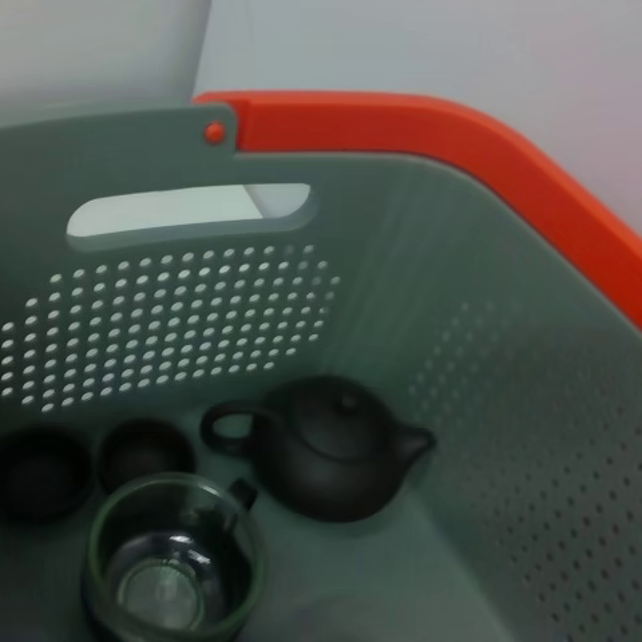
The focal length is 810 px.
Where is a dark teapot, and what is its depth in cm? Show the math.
Pixel: (331, 454)
Edge pixels: (274, 495), (352, 381)
Size in the image = √((352 - 274)² + (495 - 381)²) = 138 px
True size ≈ 7.0 cm
Distance from the camera = focal length × true size / size in the image = 810 × 7.0 / 138 = 41.1 cm
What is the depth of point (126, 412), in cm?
41.9
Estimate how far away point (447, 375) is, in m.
0.398
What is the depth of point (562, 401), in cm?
34.0
